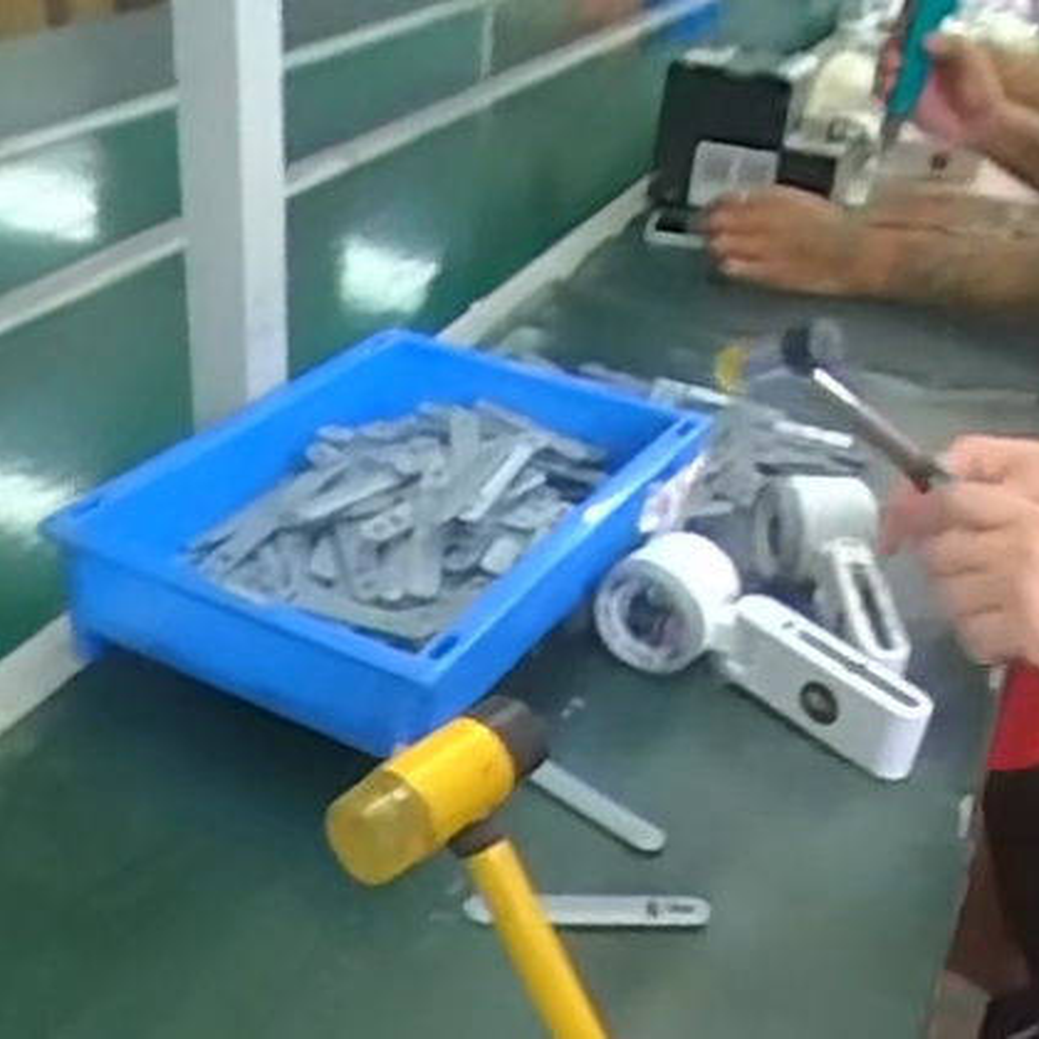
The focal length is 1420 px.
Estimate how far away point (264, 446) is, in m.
0.72
